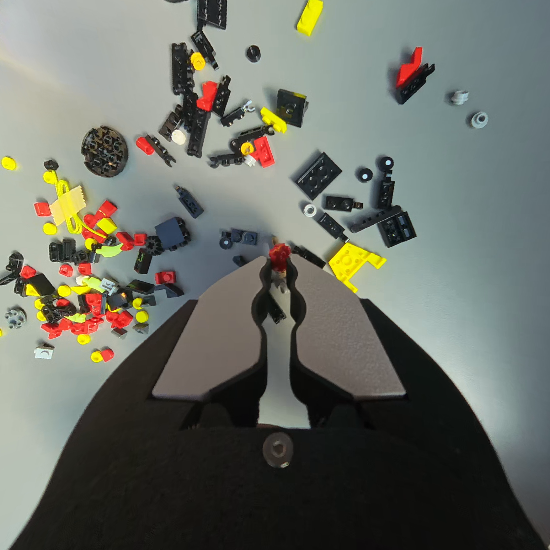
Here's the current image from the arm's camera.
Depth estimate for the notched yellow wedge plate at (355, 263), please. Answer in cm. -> 15.2 cm
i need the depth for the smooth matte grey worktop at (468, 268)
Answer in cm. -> 14.4 cm
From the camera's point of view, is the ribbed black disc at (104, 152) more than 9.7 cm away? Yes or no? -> yes
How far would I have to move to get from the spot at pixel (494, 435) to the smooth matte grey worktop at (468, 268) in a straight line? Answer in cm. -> 10.4 cm
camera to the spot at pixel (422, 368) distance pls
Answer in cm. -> 6.9 cm
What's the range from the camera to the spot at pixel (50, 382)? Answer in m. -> 0.202 m
